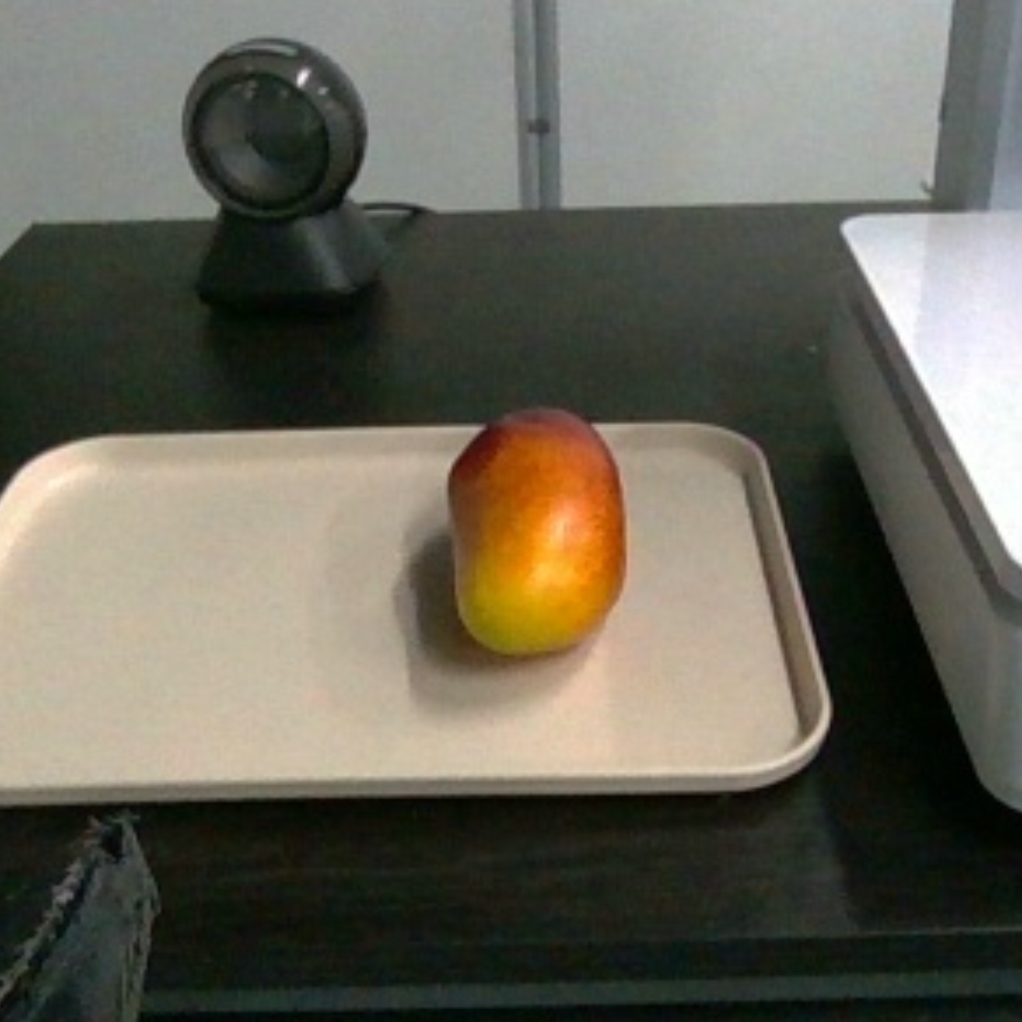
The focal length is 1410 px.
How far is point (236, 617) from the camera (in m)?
0.495
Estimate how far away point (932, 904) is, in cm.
37.6
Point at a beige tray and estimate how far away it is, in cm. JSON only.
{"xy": [204, 652], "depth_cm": 47.9}
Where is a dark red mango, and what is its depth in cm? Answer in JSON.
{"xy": [540, 533], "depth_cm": 44.8}
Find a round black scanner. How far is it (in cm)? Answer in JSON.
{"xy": [278, 176], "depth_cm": 72.0}
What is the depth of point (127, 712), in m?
0.453
